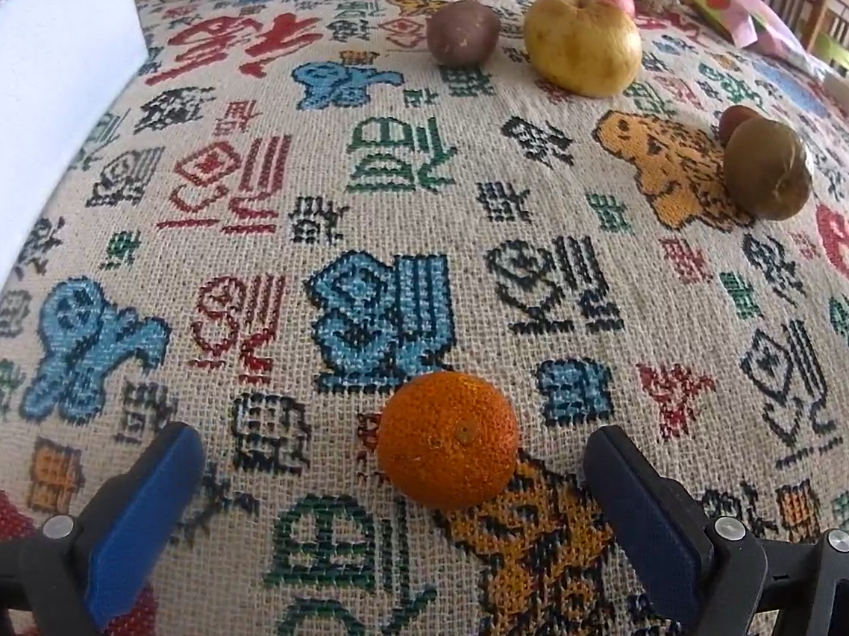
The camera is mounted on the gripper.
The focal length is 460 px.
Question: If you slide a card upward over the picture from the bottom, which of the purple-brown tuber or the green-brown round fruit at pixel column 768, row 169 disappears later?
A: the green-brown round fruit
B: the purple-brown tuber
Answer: B

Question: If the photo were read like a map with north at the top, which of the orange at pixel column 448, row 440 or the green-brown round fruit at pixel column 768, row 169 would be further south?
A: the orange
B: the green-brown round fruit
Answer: A

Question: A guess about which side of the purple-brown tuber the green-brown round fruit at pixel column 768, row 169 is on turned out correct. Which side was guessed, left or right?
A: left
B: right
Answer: B

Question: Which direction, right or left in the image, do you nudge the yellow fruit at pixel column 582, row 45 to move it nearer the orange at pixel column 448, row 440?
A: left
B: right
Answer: A

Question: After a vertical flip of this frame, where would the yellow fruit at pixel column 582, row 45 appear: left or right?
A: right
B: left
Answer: A

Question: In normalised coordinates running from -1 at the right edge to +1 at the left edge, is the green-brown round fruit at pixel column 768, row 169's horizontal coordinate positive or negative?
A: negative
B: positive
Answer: A

